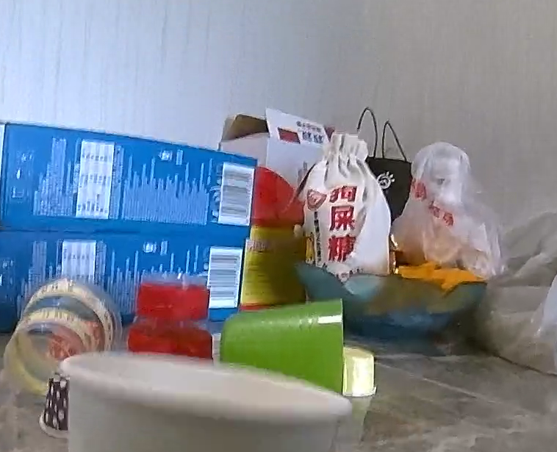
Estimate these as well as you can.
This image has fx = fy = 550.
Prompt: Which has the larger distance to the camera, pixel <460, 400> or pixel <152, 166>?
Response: Pixel <152, 166>.

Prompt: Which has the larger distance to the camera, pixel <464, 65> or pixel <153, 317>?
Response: Pixel <464, 65>.

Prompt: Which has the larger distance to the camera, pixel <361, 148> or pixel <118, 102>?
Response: Pixel <118, 102>.

